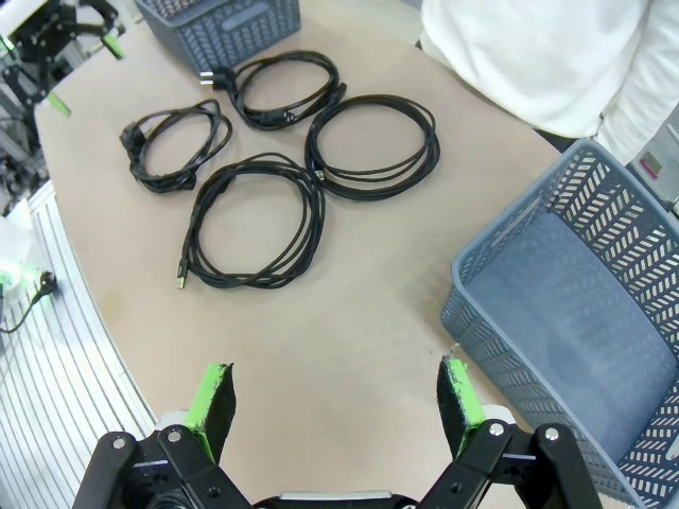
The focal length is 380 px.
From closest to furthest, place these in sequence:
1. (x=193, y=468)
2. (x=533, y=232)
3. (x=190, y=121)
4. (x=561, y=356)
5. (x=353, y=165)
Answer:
(x=193, y=468) → (x=561, y=356) → (x=533, y=232) → (x=353, y=165) → (x=190, y=121)

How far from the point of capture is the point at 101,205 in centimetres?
47.9

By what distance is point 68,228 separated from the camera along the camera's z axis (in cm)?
47.3

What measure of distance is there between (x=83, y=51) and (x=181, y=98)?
171.3 cm

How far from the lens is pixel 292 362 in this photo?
0.382 meters

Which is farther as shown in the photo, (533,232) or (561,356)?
(533,232)

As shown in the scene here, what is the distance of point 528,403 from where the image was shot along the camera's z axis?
0.299 meters

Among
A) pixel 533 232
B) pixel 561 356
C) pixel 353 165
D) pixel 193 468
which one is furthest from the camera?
pixel 353 165

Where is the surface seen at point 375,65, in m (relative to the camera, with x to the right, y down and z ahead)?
(0.053, -0.300, 0.527)

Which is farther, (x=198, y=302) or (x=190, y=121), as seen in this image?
(x=190, y=121)

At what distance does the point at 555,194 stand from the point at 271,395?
379 millimetres

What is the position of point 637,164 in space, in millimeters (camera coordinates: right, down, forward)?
(968, -321, 953)

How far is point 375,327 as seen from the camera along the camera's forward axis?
389 mm

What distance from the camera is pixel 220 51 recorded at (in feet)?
1.672

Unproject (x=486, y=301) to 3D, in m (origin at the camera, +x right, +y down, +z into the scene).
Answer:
(0.155, 0.040, 0.384)

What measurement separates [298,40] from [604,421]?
694 mm

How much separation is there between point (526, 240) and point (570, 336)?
0.396ft

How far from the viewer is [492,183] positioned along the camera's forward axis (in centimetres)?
43.8

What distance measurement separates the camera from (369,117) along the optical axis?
489 mm

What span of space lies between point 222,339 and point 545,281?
0.362 metres

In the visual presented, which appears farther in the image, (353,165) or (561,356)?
(353,165)

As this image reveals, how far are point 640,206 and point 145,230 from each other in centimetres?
57.2

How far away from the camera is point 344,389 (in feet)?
1.208
